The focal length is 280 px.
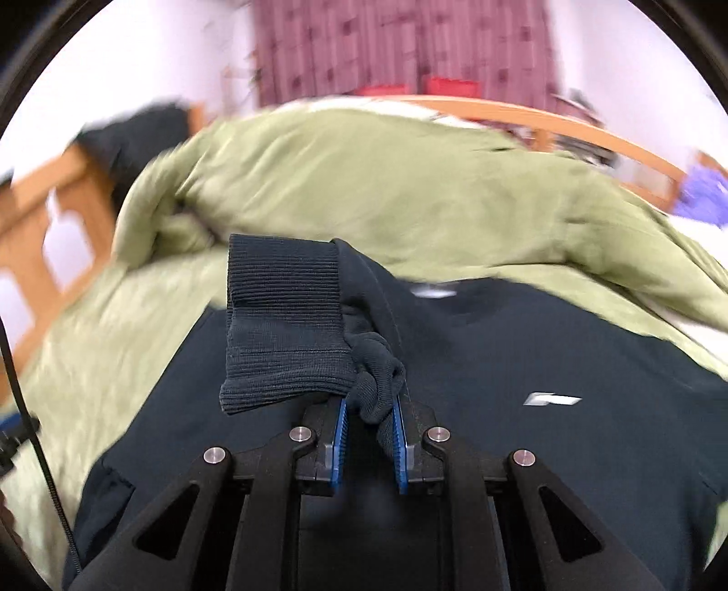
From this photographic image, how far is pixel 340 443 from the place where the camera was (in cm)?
8.0

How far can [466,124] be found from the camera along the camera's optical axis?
1.677 ft

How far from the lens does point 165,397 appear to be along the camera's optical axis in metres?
0.208

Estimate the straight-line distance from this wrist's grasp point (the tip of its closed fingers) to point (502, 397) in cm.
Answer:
13.7

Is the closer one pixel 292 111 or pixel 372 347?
pixel 372 347

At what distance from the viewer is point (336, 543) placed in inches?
4.96

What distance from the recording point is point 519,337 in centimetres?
25.3

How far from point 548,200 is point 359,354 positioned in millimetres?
400

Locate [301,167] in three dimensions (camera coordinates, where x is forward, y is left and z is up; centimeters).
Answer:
(40.6, 11.1, 23.1)

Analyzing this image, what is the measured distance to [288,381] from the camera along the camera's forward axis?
0.345ft

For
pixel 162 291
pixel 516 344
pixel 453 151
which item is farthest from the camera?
pixel 453 151

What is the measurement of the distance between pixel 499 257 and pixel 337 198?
0.830 ft

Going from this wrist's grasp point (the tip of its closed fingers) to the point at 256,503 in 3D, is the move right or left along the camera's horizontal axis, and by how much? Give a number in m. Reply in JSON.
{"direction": "left", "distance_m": 0.027}

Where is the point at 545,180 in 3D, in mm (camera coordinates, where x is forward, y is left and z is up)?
(344, -277, 205)

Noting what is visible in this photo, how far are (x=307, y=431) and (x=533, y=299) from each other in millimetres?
304

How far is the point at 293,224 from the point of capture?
403mm

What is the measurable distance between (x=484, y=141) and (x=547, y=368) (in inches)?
18.70

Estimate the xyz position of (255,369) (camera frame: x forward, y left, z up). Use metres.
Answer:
(0.100, 0.044, -0.023)

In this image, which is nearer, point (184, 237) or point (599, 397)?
point (599, 397)

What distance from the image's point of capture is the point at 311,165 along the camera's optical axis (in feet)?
1.333

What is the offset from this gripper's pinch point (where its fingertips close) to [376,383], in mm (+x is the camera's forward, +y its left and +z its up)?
(-17, -1, 6)

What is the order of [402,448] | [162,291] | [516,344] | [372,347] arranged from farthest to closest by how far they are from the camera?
[162,291]
[516,344]
[372,347]
[402,448]

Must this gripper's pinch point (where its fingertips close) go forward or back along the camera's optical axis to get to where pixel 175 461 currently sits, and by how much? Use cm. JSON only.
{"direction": "forward", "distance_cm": 3.3}

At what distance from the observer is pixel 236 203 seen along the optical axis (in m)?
0.402

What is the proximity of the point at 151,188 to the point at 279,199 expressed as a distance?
0.915ft

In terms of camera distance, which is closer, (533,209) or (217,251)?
(533,209)

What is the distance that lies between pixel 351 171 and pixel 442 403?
0.364 metres
